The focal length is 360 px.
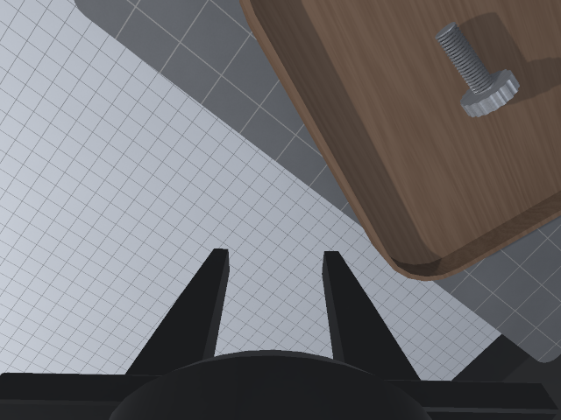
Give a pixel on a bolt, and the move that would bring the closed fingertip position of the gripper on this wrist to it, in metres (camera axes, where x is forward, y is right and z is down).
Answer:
(476, 74), offset (0.086, 0.109, -0.090)

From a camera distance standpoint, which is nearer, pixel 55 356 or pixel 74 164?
pixel 74 164

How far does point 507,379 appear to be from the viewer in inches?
22.81

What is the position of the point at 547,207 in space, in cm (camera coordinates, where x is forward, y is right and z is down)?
(24.0, 17.7, -0.1)

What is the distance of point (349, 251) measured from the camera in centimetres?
25.0

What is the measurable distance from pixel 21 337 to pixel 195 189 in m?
0.159

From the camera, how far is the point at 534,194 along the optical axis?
0.807 ft

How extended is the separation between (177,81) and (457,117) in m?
0.170

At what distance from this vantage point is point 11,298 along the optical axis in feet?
0.774

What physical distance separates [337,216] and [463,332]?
14.5 cm

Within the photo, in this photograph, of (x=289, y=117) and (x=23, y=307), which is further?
(x=23, y=307)

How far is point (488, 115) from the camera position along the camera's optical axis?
22.6cm

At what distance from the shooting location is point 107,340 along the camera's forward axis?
25.3 centimetres

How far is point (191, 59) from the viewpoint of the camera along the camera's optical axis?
0.661ft

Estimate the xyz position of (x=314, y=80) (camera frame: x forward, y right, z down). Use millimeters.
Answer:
(209, 20, -75)

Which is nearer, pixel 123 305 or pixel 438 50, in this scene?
pixel 438 50

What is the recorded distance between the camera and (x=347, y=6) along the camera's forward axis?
0.198 meters

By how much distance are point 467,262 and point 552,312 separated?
0.111 metres

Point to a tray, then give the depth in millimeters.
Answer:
[418, 122], 222 millimeters
